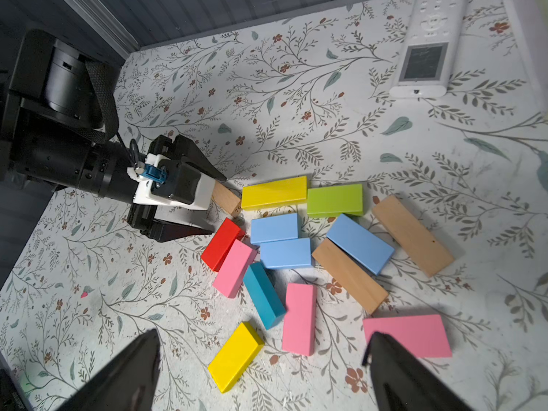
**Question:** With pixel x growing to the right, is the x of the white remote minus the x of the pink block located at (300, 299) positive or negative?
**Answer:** positive

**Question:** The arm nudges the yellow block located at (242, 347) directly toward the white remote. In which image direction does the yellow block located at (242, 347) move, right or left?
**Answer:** right

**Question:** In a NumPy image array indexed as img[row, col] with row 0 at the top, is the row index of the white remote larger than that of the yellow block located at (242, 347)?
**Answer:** no

